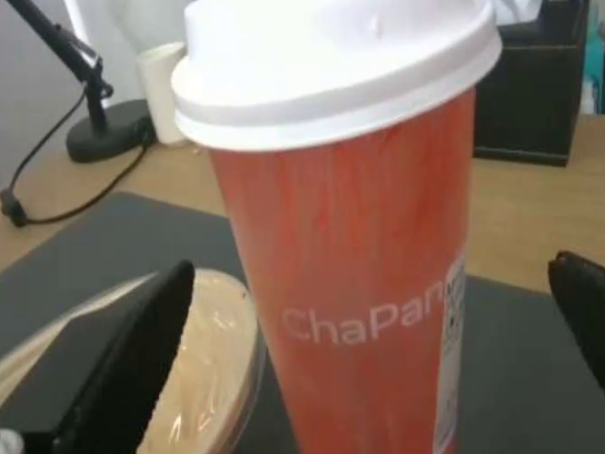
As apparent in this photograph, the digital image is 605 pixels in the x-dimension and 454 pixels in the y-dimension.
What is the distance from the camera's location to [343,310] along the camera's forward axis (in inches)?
4.40

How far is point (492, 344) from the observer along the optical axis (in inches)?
10.75

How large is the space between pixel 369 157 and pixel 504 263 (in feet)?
0.90

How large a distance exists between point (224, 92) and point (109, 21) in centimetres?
98.0

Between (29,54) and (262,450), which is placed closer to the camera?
(262,450)

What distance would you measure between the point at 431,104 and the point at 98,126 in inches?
27.81

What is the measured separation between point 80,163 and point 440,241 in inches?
26.68

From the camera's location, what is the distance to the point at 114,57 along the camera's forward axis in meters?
0.98

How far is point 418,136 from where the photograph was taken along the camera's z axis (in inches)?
3.69

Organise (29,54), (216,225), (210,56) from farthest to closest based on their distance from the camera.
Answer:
(29,54) → (216,225) → (210,56)

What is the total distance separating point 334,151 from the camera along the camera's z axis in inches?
3.56

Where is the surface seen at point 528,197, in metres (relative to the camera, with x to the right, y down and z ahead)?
(0.203, -0.020, 0.379)

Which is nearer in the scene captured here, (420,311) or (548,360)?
(420,311)

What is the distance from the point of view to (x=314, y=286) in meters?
0.11

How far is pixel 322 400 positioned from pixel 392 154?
0.212 ft

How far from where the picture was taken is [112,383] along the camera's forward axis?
0.285 feet

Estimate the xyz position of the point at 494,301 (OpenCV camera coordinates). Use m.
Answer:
(0.135, 0.039, 0.298)

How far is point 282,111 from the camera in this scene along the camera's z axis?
0.289 feet

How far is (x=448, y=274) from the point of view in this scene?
0.392ft

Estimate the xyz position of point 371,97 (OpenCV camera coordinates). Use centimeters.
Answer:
(1.4, -1.9, 8.6)

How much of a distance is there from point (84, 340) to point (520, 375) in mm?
241

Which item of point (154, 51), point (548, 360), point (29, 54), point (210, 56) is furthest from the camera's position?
point (29, 54)

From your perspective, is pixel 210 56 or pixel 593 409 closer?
pixel 210 56
